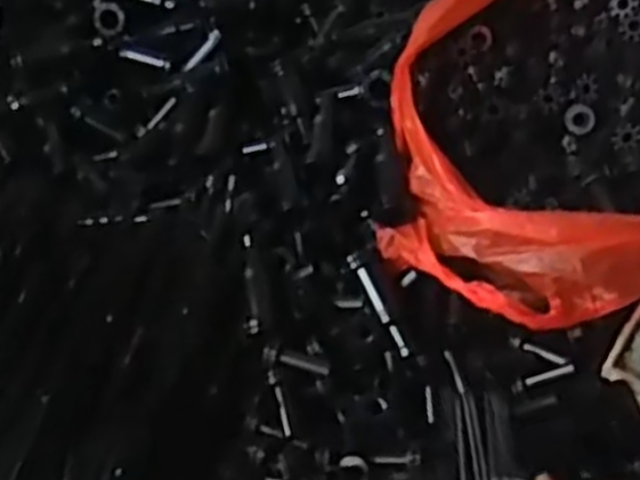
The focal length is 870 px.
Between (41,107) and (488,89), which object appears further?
(41,107)

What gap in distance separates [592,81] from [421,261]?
0.16 meters

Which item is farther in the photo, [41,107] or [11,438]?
[41,107]

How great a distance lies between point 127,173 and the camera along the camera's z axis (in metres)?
0.61

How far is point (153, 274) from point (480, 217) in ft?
0.61

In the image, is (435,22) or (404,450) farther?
(435,22)

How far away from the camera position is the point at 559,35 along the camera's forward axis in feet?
1.84

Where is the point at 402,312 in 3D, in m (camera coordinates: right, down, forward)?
(0.047, 0.041, 0.497)

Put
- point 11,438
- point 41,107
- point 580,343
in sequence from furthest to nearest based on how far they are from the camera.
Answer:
point 41,107 → point 580,343 → point 11,438

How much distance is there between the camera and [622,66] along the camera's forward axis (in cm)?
52.4

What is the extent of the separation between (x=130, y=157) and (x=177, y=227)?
0.359 feet

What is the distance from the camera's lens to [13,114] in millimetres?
642

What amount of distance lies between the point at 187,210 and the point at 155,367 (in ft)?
0.39

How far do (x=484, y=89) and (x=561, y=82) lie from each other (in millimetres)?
50

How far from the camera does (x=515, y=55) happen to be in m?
0.56

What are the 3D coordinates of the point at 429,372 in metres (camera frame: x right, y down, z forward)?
(0.063, 0.075, 0.496)

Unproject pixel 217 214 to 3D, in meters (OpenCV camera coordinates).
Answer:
(-0.063, -0.016, 0.557)

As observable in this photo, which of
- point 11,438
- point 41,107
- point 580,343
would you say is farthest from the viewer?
point 41,107

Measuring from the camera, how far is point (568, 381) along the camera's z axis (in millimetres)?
475

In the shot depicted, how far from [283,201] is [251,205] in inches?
0.90

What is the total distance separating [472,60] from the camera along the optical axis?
55.2 centimetres

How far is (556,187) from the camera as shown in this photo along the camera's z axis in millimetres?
515

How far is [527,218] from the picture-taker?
48.0 cm
